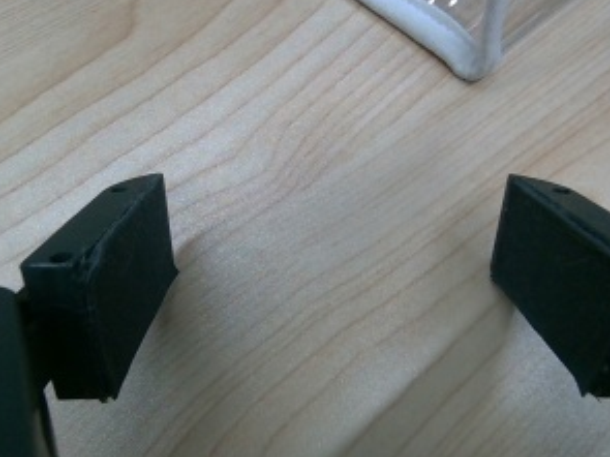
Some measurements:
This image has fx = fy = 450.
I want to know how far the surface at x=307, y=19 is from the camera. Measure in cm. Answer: Looks like 13.8 centimeters.
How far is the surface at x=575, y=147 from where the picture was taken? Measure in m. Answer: I'd estimate 0.122 meters.
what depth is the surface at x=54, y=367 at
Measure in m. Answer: Depth: 0.067 meters.
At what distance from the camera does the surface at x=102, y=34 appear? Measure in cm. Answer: It's about 13.4 centimeters away.
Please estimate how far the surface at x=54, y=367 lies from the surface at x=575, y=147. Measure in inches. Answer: ~5.2 inches
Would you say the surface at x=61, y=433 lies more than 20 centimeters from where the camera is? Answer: No.
